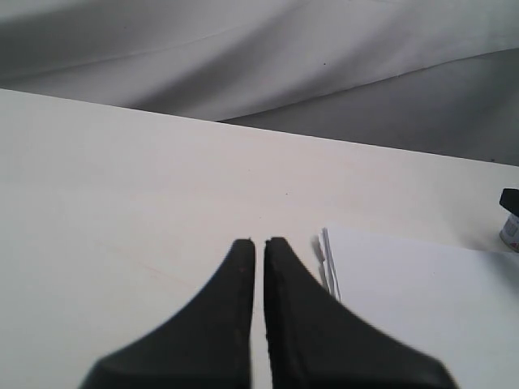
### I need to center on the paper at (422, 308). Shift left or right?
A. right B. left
A

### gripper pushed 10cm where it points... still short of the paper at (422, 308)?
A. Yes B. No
A

